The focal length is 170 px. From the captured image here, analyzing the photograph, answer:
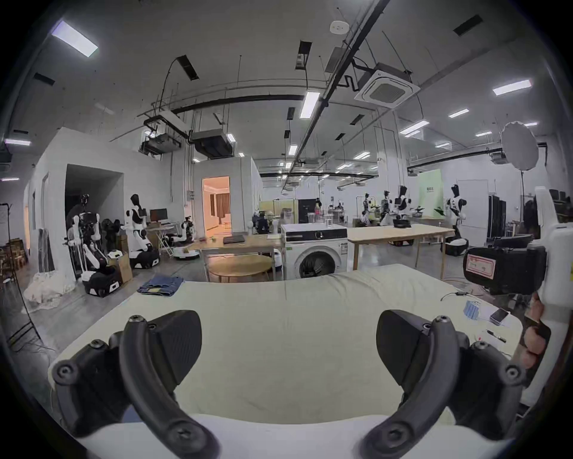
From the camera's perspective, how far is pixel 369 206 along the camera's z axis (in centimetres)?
631.9

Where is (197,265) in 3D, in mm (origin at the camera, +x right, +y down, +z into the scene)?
(-1843, 729, 3133)

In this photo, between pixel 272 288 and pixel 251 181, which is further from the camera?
pixel 251 181

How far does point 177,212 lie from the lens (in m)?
5.194

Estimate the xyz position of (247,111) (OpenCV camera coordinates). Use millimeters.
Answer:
(-1623, -4864, 5805)

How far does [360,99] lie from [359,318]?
3.859 meters

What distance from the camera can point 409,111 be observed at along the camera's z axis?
4.746m

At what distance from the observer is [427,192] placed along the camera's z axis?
382.8 centimetres

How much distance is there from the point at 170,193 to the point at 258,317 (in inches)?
244.47

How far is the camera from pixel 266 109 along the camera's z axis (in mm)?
5762

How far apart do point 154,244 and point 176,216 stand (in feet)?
6.257

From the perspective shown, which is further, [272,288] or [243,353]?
[272,288]

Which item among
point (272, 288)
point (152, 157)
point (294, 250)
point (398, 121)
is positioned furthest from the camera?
point (398, 121)

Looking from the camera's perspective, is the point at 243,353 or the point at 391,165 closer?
the point at 243,353

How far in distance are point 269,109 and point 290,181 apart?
3572mm

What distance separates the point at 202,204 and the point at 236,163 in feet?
6.655

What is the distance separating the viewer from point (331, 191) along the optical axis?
8.093 m

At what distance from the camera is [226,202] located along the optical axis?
638.2 cm

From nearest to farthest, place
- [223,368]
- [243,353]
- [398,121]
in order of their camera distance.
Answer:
1. [223,368]
2. [243,353]
3. [398,121]

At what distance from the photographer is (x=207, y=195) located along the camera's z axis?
246.66 inches

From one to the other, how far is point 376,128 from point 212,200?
746.3cm

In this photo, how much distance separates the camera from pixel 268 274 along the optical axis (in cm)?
182.7

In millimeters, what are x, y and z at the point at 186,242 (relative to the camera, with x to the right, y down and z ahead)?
(-2310, 295, 3479)
